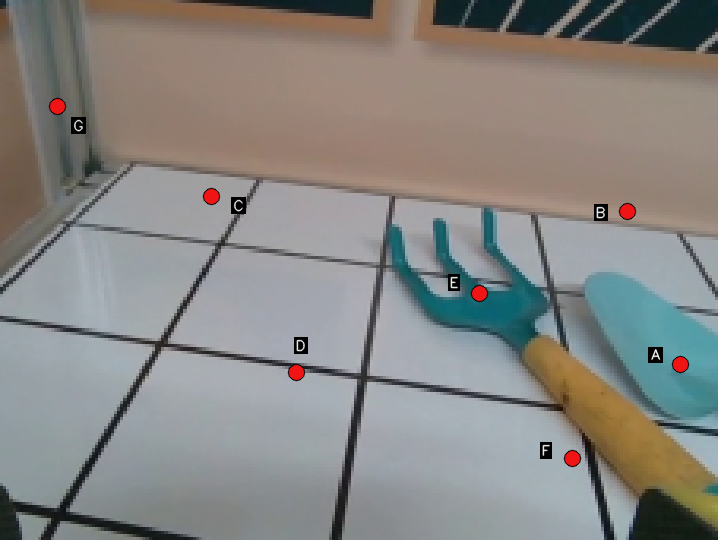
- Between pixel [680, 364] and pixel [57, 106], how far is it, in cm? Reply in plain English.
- The segment joining pixel [57, 106] and pixel [680, 364] has a length of 44.7 centimeters.
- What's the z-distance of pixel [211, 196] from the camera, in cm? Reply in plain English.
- From the viewpoint of this photo, pixel [211, 196] is 44.0 centimeters away.
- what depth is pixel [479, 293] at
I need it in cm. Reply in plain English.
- The picture puts pixel [479, 293] at a depth of 35.6 centimeters.
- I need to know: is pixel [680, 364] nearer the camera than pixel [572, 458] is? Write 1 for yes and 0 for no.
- 0
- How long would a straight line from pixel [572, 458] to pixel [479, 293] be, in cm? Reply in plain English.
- Taking depth into account, pixel [572, 458] and pixel [479, 293] are 11.2 centimeters apart.
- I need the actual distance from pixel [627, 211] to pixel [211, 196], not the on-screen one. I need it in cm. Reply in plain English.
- The distance separating pixel [627, 211] and pixel [211, 196] is roughly 30.8 centimeters.
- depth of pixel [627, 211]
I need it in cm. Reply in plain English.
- Relative to the camera, pixel [627, 211] sits at a depth of 49.0 centimeters.
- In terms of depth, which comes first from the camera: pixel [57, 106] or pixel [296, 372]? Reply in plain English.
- Between pixel [57, 106] and pixel [296, 372], the one more in the foreground is pixel [296, 372].
